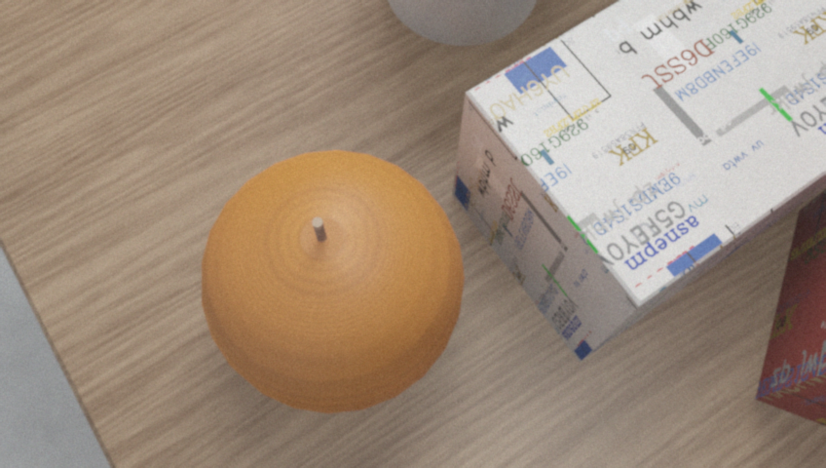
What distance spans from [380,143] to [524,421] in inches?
4.24

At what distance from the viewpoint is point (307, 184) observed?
0.632ft

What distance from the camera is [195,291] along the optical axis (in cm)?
25.1

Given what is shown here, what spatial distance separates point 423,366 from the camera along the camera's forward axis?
0.659 ft

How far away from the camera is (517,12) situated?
274 mm

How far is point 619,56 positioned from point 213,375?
0.155m

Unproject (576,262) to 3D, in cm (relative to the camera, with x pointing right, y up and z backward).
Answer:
(4.3, -0.8, -19.9)

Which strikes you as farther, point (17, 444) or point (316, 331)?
point (17, 444)

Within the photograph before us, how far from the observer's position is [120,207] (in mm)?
261

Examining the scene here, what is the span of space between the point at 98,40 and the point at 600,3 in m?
0.192

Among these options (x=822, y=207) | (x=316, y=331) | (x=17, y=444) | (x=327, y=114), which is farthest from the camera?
(x=17, y=444)

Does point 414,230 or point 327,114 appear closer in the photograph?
point 414,230

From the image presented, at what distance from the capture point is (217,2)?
0.292 m

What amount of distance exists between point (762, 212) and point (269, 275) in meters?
0.123

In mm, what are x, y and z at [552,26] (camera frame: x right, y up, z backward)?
(53, 79, -289)

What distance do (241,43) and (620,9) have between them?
0.144 meters

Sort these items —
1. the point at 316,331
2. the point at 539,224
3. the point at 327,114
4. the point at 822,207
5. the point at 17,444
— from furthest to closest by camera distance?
the point at 17,444 > the point at 327,114 > the point at 822,207 > the point at 539,224 > the point at 316,331

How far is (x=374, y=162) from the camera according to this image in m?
0.205

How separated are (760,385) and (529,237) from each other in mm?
91

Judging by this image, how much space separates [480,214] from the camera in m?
0.247

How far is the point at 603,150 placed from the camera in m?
0.194

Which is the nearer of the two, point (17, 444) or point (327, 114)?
point (327, 114)

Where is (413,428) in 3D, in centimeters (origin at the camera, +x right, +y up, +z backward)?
(0.0, -6.0, -23.5)
